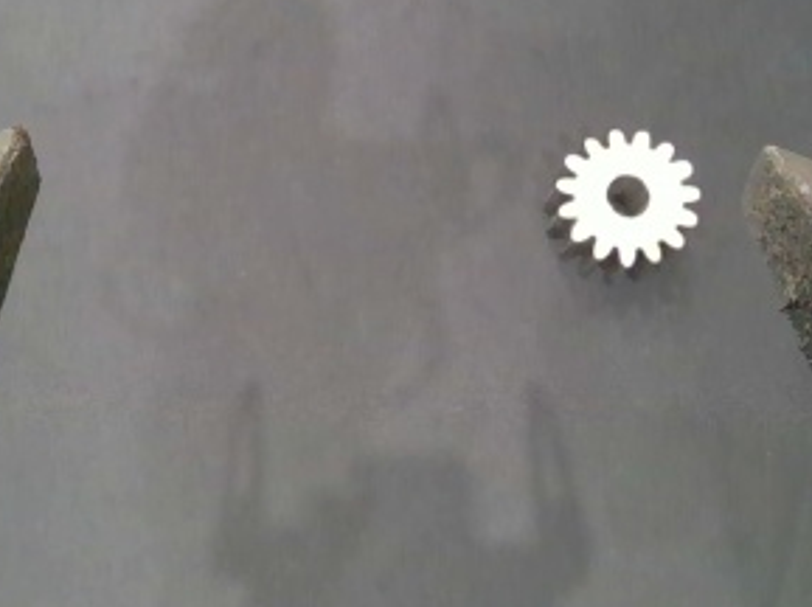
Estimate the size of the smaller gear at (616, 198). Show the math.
Physical span ≈ 4.7 cm
Endpoints: (559, 193), (690, 206)
Span in the image = √((690 − 559)² + (206 − 193)²) = 132 px
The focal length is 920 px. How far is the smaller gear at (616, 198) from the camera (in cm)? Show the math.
Depth = focal length × physical span ÷ span in the image = 920 × 4.7 ÷ 132 = 32.8 cm
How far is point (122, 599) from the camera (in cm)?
33.0
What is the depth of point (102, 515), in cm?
33.8
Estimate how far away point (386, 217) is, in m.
0.358
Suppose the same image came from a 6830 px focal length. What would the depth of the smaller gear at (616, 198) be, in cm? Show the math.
Depth = focal length × physical span ÷ span in the image = 6830 × 4.7 ÷ 132 = 243.2 cm
